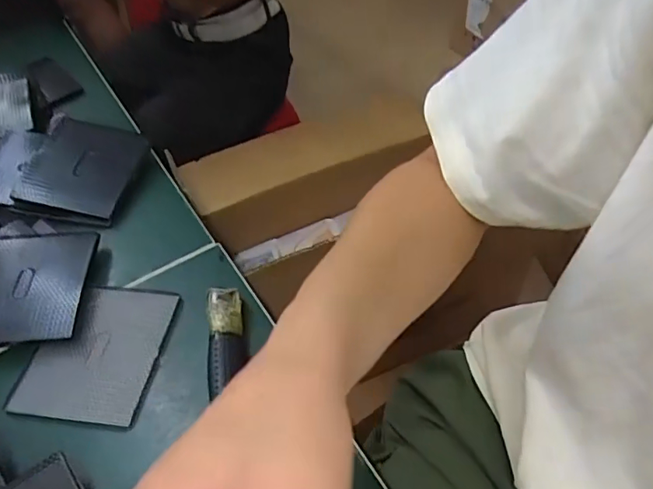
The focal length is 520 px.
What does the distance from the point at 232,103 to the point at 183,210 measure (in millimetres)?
668

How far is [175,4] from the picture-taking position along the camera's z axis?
88.1 centimetres

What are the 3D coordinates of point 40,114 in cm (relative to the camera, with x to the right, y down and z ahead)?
(-30.9, -14.1, 56.0)

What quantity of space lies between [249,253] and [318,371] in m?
0.793

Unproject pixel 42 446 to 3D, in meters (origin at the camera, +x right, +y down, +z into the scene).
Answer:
(-0.190, 0.135, 0.346)

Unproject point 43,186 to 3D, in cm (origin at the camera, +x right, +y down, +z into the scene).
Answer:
(-26.9, -5.6, 49.2)

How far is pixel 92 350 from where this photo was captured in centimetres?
39.7

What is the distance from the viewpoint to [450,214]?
1.199 ft

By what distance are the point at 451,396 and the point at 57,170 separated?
435 millimetres

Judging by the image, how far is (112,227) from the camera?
478 mm

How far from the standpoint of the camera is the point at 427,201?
354 millimetres

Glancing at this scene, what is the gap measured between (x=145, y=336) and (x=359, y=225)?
0.202 meters

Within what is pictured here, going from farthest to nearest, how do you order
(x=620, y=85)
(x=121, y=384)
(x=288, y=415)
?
(x=121, y=384) → (x=620, y=85) → (x=288, y=415)

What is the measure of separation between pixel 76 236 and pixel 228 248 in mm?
514

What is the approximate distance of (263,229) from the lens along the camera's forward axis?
3.220ft

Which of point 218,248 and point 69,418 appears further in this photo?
point 218,248

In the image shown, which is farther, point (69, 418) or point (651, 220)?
point (69, 418)

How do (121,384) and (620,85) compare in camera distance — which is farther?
(121,384)

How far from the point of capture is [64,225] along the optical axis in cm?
47.9

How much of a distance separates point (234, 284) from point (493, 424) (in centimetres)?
25.3

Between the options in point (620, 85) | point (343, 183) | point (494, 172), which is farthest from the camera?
point (343, 183)

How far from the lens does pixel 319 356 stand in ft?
0.692

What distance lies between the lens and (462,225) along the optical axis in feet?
1.225
